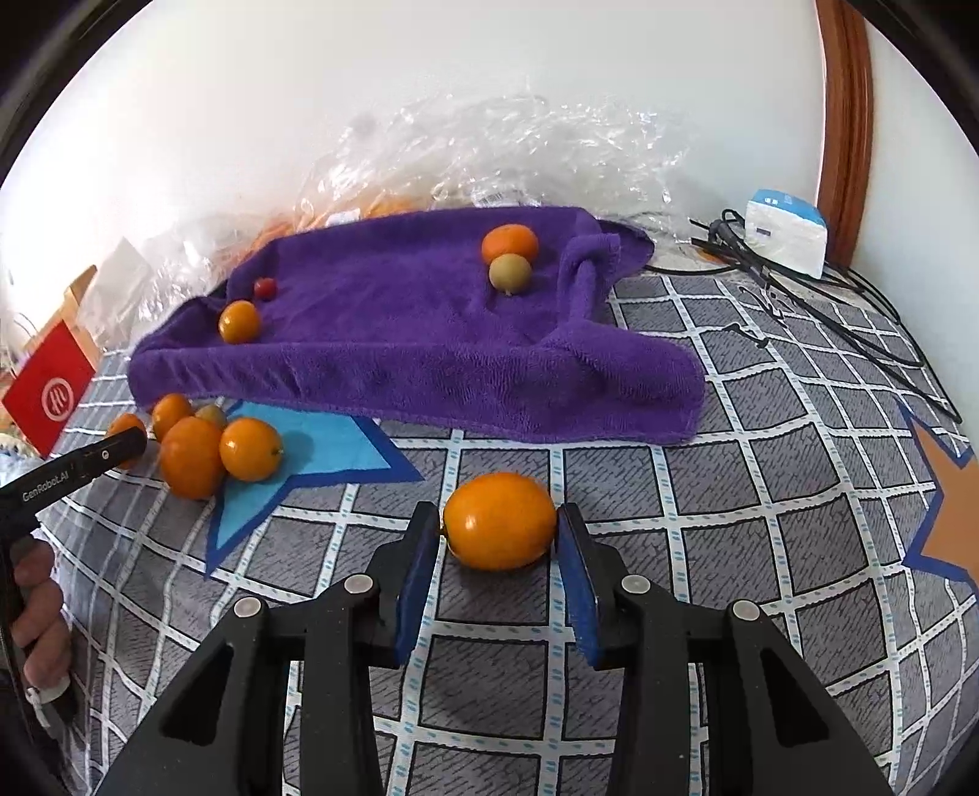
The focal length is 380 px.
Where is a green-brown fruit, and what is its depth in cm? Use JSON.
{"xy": [509, 274], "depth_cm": 22.3}
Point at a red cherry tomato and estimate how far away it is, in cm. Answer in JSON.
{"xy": [265, 288], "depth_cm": 27.7}
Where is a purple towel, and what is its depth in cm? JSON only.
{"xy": [398, 343], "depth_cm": 15.1}
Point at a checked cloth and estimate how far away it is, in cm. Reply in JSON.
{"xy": [765, 521], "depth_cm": 11.3}
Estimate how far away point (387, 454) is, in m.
0.161
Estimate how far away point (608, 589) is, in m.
0.075
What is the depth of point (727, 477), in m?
0.131
